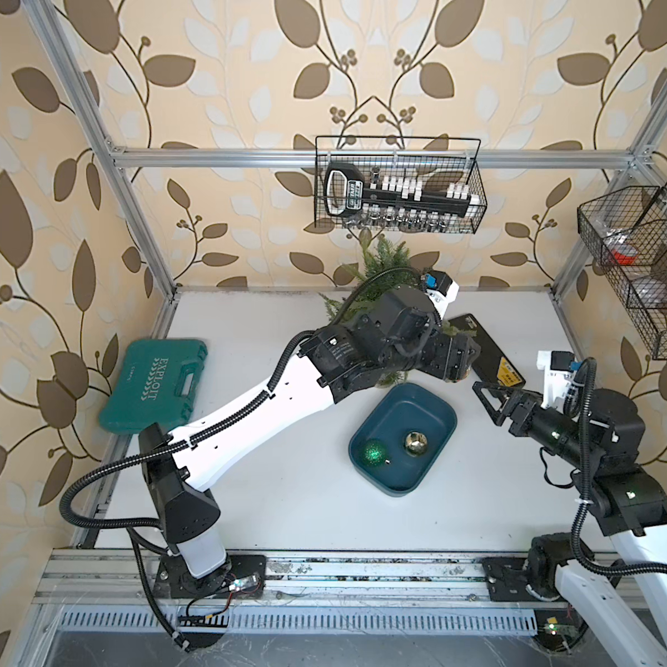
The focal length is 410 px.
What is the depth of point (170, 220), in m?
1.094
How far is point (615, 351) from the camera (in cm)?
103.9
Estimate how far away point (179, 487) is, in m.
0.408
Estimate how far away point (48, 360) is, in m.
0.780
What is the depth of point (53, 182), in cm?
78.6
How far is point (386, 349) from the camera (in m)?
0.491
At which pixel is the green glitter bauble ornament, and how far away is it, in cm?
(374, 453), 86.1 cm
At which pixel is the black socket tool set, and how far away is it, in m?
(351, 191), 0.859 m
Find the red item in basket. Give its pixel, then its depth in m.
(619, 259), 0.834 m
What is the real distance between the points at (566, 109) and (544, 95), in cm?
6.1
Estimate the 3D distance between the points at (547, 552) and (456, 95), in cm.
87.1
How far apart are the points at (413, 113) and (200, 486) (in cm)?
82.9
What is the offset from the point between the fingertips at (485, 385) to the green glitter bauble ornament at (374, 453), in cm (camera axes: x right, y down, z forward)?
-17.9, 16.3, 15.3
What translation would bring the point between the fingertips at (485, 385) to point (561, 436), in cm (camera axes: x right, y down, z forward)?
6.6, 5.7, -11.9
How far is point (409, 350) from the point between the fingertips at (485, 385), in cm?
23.8
